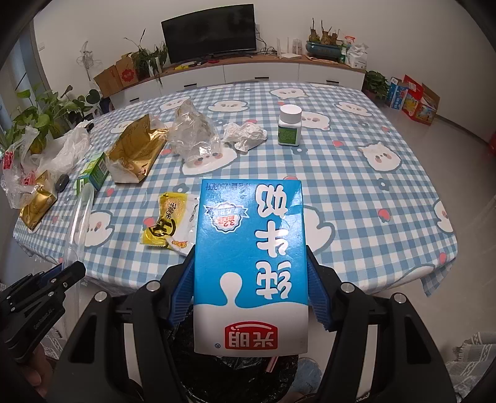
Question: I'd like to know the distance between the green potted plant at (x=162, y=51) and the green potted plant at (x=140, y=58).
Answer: 19.5 centimeters

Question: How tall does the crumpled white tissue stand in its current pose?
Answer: 3.3 centimeters

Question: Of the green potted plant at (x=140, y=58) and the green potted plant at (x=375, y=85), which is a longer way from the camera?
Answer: the green potted plant at (x=375, y=85)

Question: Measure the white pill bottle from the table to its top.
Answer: 6.8 centimeters

